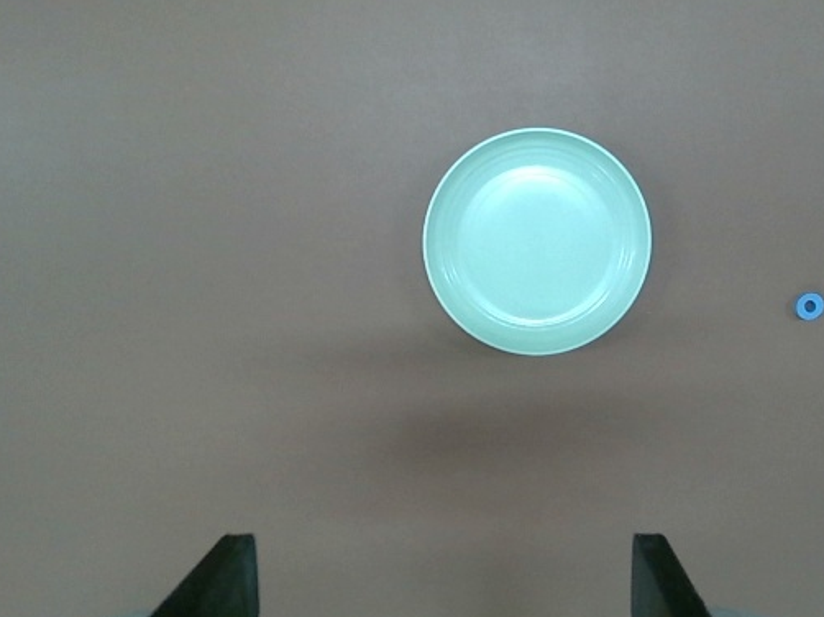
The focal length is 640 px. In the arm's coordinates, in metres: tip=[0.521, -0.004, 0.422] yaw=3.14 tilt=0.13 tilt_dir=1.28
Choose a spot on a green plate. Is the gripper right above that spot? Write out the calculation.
Green plate: at (539, 243)
Where the gripper would land: (492, 276)
Error right in the image ~ 0.042 m
Error up in the image ~ 0.029 m
Image right, in the arm's axes = (cos(yaw), sin(yaw)) = (cos(3.14), sin(3.14)) = (-1.000, 0.002)
Image up, in the arm's axes = (-sin(yaw), cos(yaw)) = (-0.002, -1.000)
Move = error right * image right + error up * image up = 0.042 * (-1.000, 0.002) + 0.029 * (-0.002, -1.000) = (-0.042, -0.029) m
Goal = tip + move = (0.521, -0.004) + (-0.042, -0.029) = (0.479, -0.033) m
Distance to move = sqrt((-0.042)**2 + (-0.029)**2) = 0.051 m
Lined up (within 0.02 m)? 0.051 >= 0.02, so no
